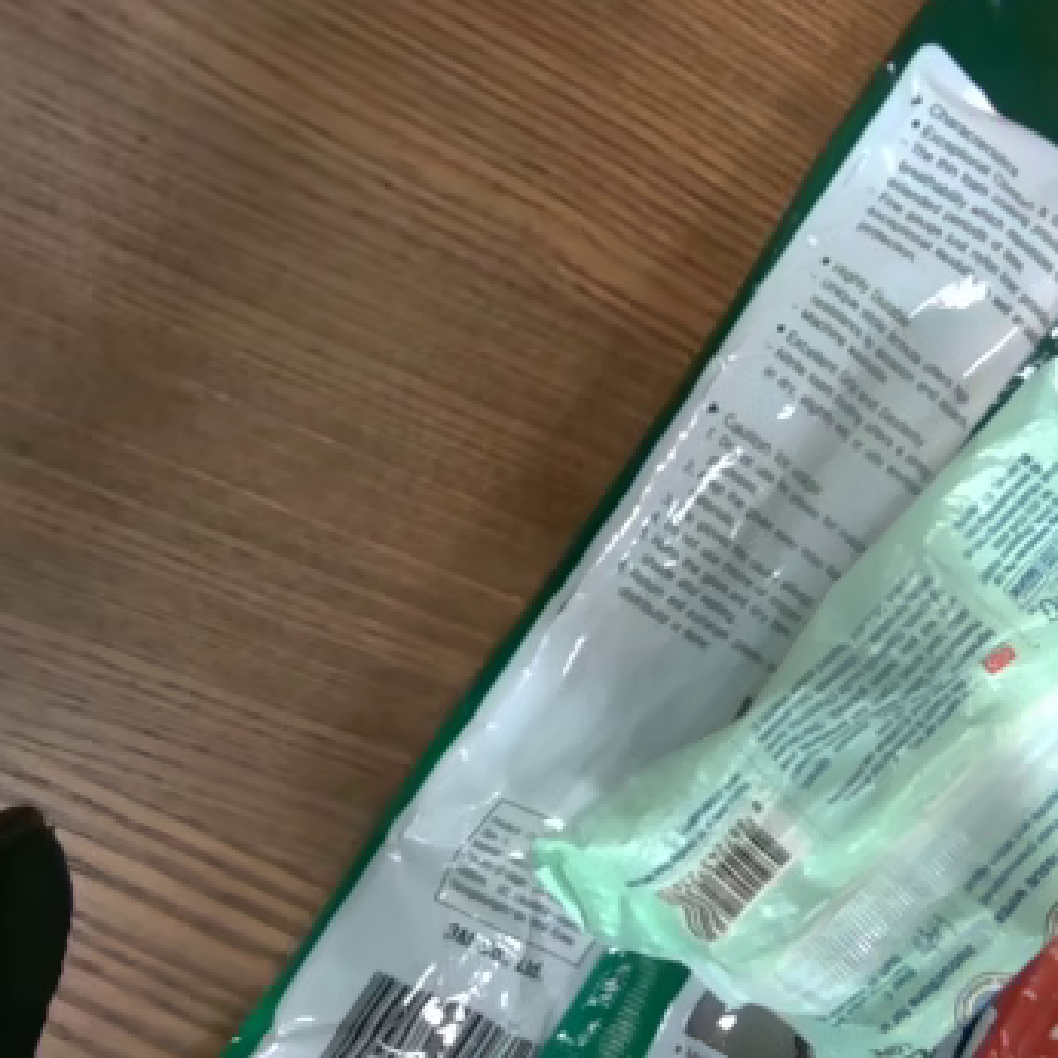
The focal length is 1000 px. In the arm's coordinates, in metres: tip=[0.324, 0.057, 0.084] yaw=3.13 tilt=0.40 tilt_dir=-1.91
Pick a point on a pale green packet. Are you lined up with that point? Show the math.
Pale green packet: pixel (836, 857)
Spot straight below the gripper: (511, 652)
Offset right in the picture: about 0.051 m
Offset up in the picture: about -0.028 m
Picture right, in the arm's axes = (cos(yaw), sin(yaw)) = (cos(3.13), sin(3.13)) = (-1.000, 0.012)
Picture up, in the arm's axes = (-sin(yaw), cos(yaw)) = (-0.012, -1.000)
Move = offset right * picture right + offset up * picture up = 0.051 * (-1.000, 0.012) + (-0.028) * (-0.012, -1.000) = (-0.051, 0.029) m
Target = tip + move = (0.324, 0.057) + (-0.051, 0.029) = (0.273, 0.086) m
Distance to move = sqrt((-0.051)^2 + 0.029^2) = 0.059 m
Lined up (within 0.02 m)? 0.059 >= 0.02, so no
